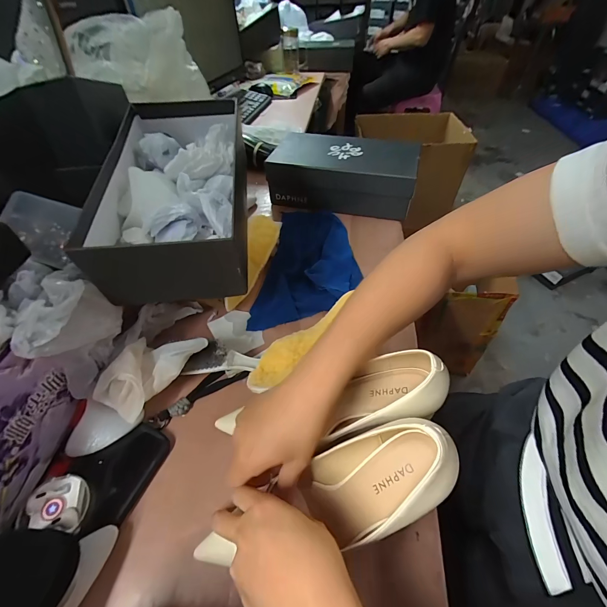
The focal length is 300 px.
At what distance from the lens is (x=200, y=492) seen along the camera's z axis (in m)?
0.32

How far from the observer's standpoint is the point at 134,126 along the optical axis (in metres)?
0.45

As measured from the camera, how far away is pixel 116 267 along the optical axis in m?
0.29

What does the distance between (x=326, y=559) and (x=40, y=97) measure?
0.52 meters

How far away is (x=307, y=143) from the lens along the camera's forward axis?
0.64 meters

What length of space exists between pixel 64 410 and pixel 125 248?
0.686 ft

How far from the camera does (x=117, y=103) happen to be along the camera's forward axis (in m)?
0.43

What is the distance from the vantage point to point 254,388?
1.135 ft

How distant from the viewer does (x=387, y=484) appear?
24.3 cm

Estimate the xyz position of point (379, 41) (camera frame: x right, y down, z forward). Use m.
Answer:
(0.545, -1.883, 2.147)

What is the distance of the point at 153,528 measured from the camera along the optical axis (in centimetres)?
29.5

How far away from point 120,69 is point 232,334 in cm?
45.8

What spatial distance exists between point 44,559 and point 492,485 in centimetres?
44.5

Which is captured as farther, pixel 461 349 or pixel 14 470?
pixel 461 349

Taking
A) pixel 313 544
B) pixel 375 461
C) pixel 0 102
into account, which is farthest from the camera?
pixel 0 102

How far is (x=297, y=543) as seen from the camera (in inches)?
7.65

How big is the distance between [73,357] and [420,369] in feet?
1.22

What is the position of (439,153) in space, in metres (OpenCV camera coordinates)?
(0.660, -0.728, 1.449)

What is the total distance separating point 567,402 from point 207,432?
0.36m

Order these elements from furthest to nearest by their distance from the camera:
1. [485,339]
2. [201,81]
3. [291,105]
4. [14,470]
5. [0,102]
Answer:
[291,105], [485,339], [201,81], [0,102], [14,470]

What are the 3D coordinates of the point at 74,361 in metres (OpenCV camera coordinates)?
(-0.253, 0.064, 0.330)

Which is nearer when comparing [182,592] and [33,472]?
[182,592]
